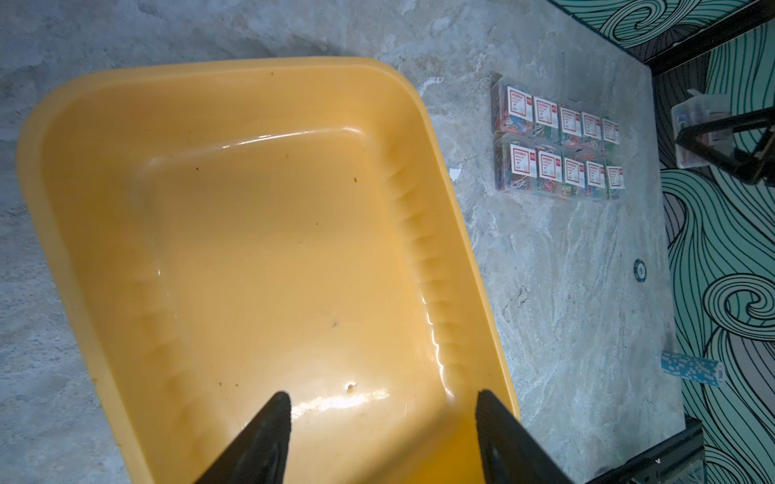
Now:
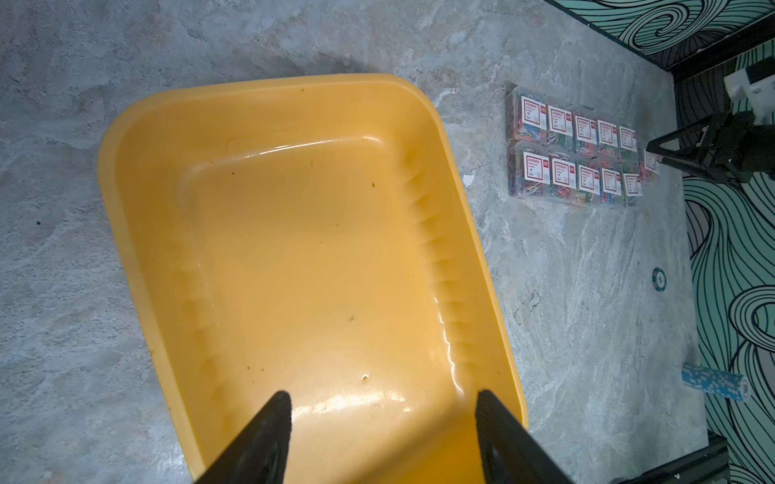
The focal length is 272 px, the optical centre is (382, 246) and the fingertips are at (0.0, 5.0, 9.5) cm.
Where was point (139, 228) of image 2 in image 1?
[77, 234]
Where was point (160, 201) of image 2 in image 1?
[108, 200]
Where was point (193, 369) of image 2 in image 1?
[151, 393]
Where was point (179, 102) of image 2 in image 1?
[122, 84]
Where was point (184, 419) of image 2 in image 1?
[137, 455]
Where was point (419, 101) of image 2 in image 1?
[402, 88]
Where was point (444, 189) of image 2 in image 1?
[430, 184]
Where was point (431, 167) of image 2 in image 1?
[417, 161]
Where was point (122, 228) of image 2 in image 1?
[53, 234]
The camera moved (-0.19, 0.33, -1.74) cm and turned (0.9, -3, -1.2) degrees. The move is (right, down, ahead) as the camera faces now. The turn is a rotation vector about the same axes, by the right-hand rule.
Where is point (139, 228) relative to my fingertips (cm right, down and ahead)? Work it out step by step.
Match in image 1: (77, 234)
Lens distortion: small
Corrected for the turn = (77, 234) rotated by (-0.9, 3, 1.2) degrees = (108, 233)
Disparity in x = 108 - 139 = -31 px
Pixels from centre = 108 - 382 = -274 px
Depth = (focal length * move right - pixels from centre * move ahead) / disparity = (272 * (-0.19) - (-274) * (-1.74)) / (-31) = (-51.68 - 476.76) / (-31) = -528.44 / (-31) = 17.0 cm
Right of the camera = (x - centre x) * depth / focal length = (139 - 382) * 17.0 / 272 = -15.2 cm
Down from the camera = (y - centre y) * depth / focal length = (228 - 246) * 17.0 / 272 = -1.1 cm
From the fingertips = (right, down, depth) - fingertips = (-15.2, -1.1, 17.0) - (0.0, 5.0, 9.5) = (-15.2, -6.1, 7.5) cm
Would closing now pinch that exact spot? no
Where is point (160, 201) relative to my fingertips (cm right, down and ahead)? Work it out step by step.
Match in image 1: (108, 200)
Lens distortion: small
Corrected for the turn = (108, 200) rotated by (-0.9, 3, 1.2) degrees = (137, 201)
Disparity in x = 137 - 160 = -23 px
Pixels from centre = 137 - 382 = -245 px
Depth = (focal length * move right - pixels from centre * move ahead) / disparity = (272 * (-0.19) - (-245) * (-1.74)) / (-23) = (-51.68 - 426.3) / (-23) = -477.98 / (-23) = 20.8 cm
Right of the camera = (x - centre x) * depth / focal length = (160 - 382) * 20.8 / 272 = -17.0 cm
Down from the camera = (y - centre y) * depth / focal length = (201 - 246) * 20.8 / 272 = -3.4 cm
From the fingertips = (right, down, depth) - fingertips = (-17.0, -3.4, 20.8) - (0.0, 5.0, 9.5) = (-17.0, -8.4, 11.3) cm
Would closing now pinch that exact spot? no
